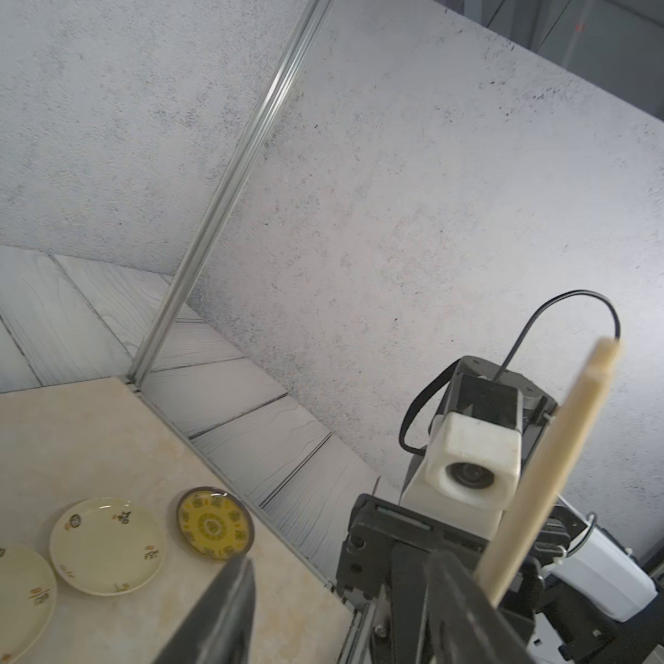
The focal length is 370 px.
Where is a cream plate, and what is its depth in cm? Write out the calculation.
Location: (105, 540)
Endpoints: (107, 497), (107, 595)
Size in pixels = 595 - 497 = 98 px
True size ≈ 13.4 cm
Distance from the camera = focal length × true size / size in pixels = 370 × 13.4 / 98 = 50.6 cm
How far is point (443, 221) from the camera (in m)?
0.676
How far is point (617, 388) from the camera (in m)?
0.609
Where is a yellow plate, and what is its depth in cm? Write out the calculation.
Location: (216, 529)
Endpoints: (183, 535), (246, 509)
Size in pixels = √((246 - 183)² + (535 - 509)²) = 68 px
True size ≈ 13.0 cm
Distance from the camera = focal length × true size / size in pixels = 370 × 13.0 / 68 = 70.7 cm
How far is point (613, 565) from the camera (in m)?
0.375
